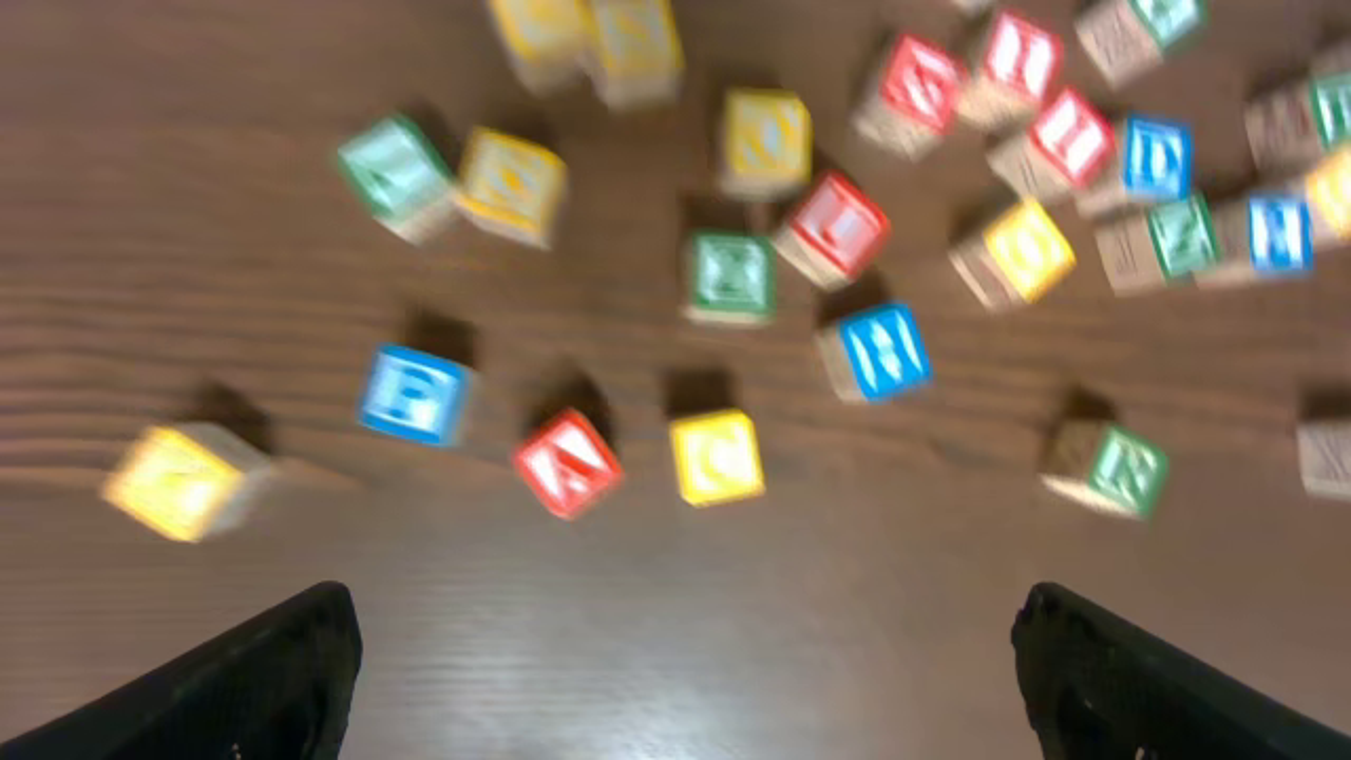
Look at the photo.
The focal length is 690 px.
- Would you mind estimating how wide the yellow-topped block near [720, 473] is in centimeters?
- around 3.1 cm
